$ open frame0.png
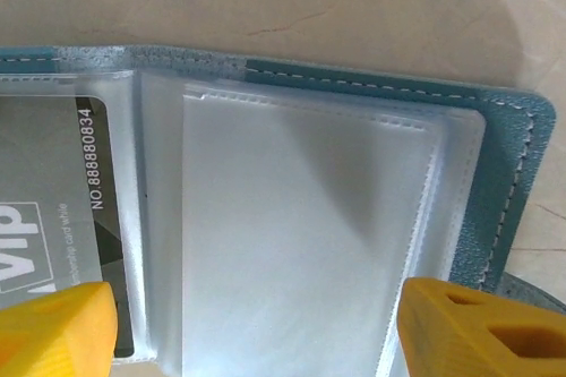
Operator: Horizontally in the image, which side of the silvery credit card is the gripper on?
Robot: right
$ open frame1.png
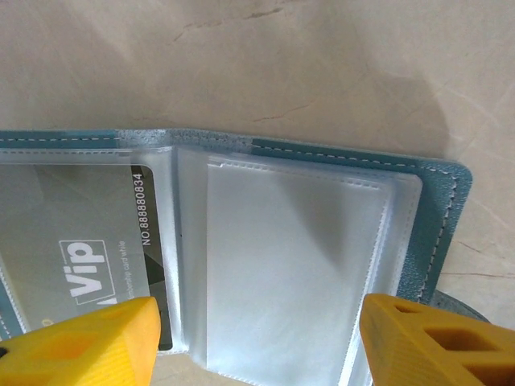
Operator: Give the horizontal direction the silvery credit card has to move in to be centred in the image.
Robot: right
